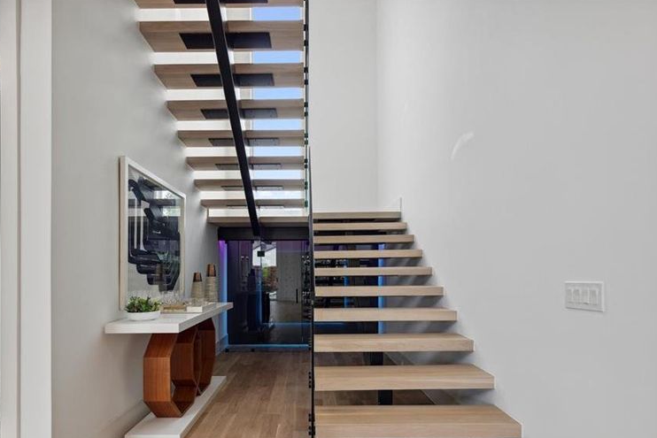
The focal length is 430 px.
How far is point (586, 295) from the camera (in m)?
1.788
